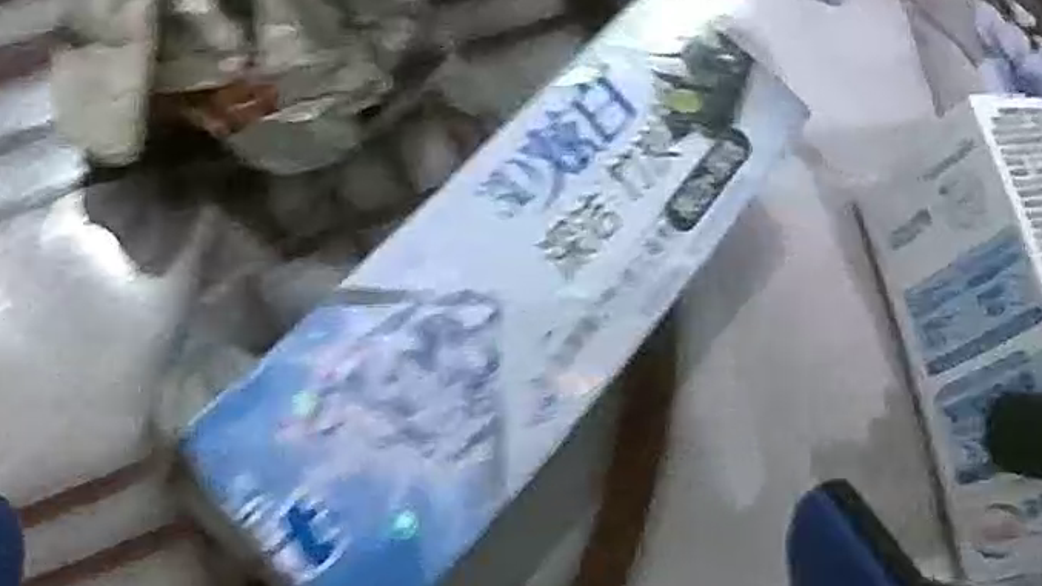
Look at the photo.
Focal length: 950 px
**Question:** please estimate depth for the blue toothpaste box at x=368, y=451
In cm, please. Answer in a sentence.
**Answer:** The range from the camera to the blue toothpaste box at x=368, y=451 is 15.1 centimetres.

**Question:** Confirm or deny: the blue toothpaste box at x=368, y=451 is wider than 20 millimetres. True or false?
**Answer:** True.

